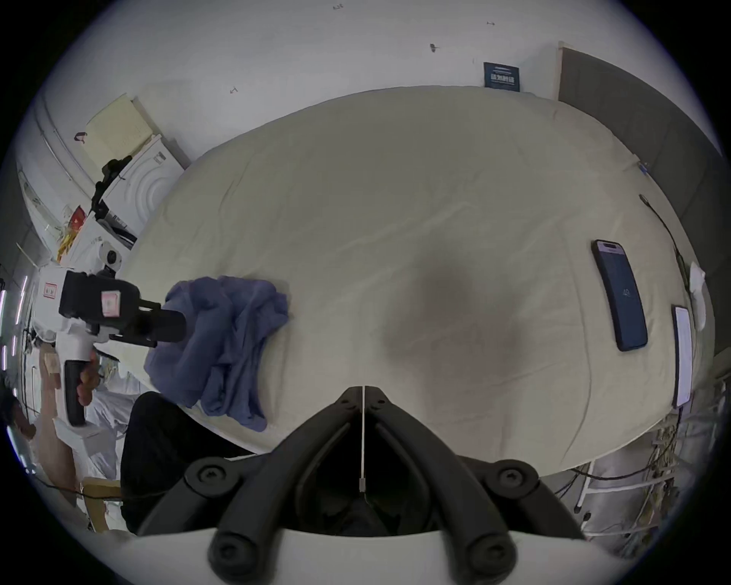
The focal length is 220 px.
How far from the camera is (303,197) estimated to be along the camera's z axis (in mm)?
327

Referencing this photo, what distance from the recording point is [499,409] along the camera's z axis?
0.145 meters

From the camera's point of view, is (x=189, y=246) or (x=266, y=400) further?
(x=189, y=246)

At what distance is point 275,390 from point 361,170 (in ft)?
1.122

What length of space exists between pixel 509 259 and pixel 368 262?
0.521ft

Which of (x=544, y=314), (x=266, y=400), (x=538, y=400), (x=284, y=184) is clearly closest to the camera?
(x=538, y=400)

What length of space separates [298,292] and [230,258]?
0.543ft

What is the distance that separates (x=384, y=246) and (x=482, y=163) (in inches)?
8.86

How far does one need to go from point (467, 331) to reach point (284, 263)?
0.231 meters

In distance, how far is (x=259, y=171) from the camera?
1.416 ft

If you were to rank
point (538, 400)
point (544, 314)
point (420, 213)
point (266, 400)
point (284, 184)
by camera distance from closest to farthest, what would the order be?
point (538, 400), point (544, 314), point (266, 400), point (420, 213), point (284, 184)

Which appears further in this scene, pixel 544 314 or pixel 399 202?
pixel 399 202

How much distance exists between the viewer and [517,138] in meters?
0.286

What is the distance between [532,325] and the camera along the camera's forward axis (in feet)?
0.544

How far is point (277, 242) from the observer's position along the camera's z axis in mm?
294

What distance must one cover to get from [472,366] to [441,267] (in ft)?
0.341

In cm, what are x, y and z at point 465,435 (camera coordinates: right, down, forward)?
(8.4, 12.0, 14.5)

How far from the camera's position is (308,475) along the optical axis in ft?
0.139

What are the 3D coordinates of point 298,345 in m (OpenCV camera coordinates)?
(-0.070, 0.055, 0.217)

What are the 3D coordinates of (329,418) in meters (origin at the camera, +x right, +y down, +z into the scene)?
(-0.014, 0.047, 0.071)

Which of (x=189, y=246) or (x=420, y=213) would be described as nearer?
(x=420, y=213)

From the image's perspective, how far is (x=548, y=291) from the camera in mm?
174

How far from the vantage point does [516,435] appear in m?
0.130
